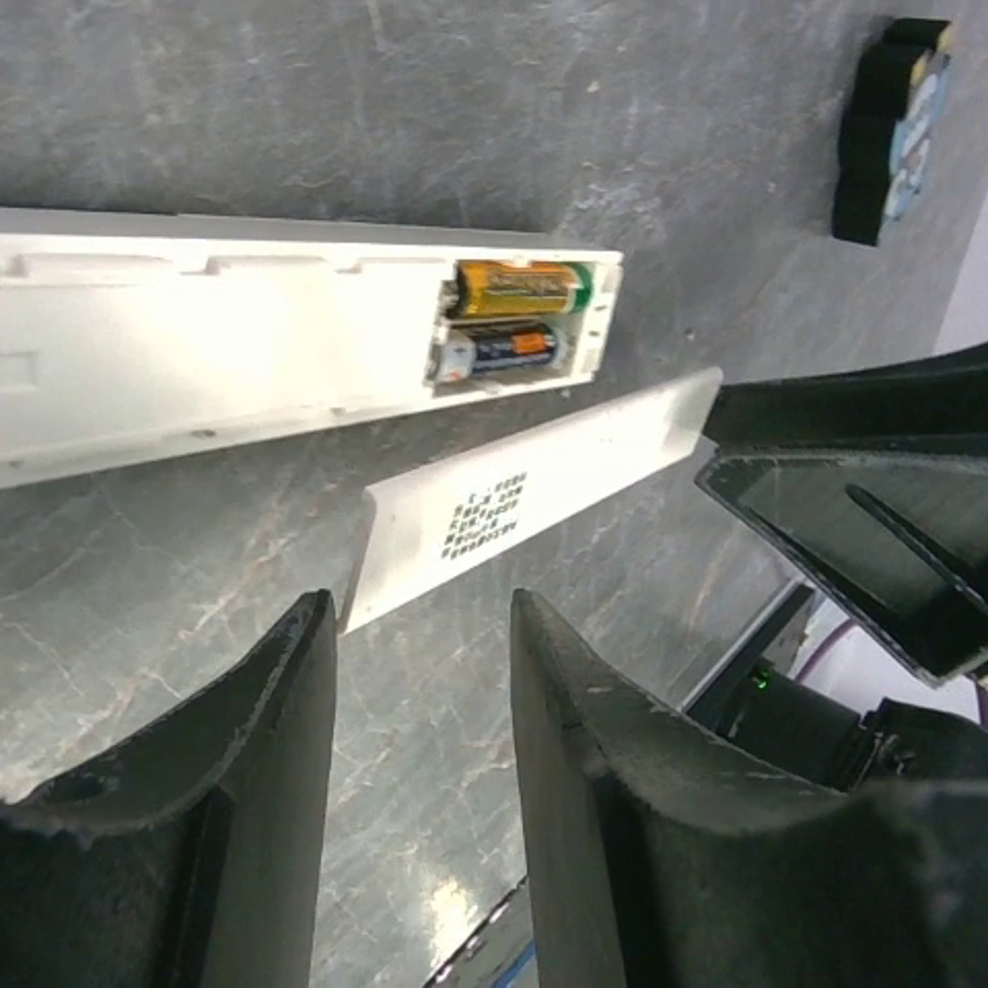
required lateral move for the battery at (501,289):
Right
